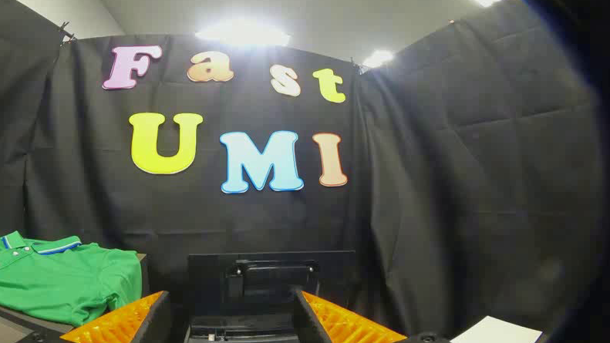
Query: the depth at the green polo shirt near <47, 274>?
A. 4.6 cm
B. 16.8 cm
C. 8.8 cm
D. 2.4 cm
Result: B
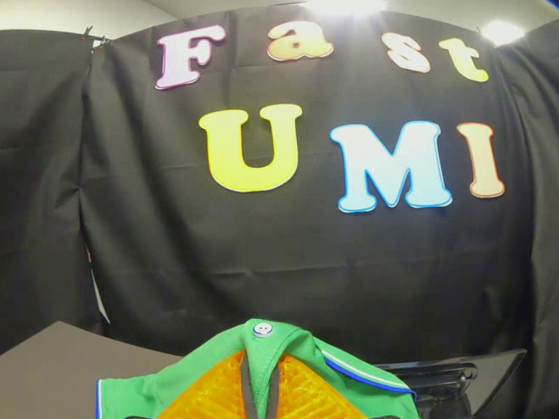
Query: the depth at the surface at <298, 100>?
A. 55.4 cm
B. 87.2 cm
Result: B
